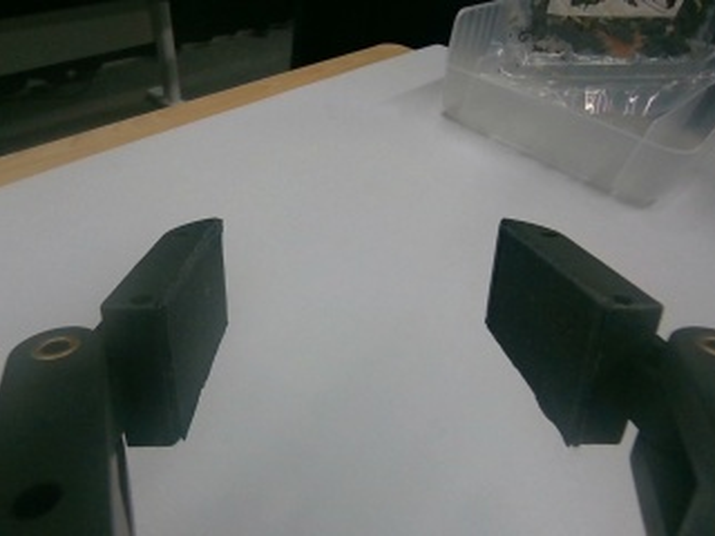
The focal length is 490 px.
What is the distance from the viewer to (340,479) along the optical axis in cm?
20.4

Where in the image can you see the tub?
(624, 123)

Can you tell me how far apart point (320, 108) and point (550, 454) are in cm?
36.5

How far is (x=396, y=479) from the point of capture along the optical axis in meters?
0.207

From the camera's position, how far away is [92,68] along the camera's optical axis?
1.946 metres

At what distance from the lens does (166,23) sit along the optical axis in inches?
64.57

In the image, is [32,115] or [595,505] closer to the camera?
[595,505]

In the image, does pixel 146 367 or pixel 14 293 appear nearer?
pixel 146 367

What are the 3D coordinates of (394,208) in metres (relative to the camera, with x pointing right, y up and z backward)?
(0.026, 0.043, -0.359)

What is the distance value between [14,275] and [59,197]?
78mm

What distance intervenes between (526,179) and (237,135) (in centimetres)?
24.6

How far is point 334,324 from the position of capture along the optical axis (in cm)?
26.7

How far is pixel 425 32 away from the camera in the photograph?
3.951ft

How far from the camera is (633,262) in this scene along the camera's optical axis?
34.3 centimetres

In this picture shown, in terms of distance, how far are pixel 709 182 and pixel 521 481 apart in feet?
1.220

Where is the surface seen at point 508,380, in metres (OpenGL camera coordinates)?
(0.077, -0.058, -0.254)

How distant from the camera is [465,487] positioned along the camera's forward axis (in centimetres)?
20.9
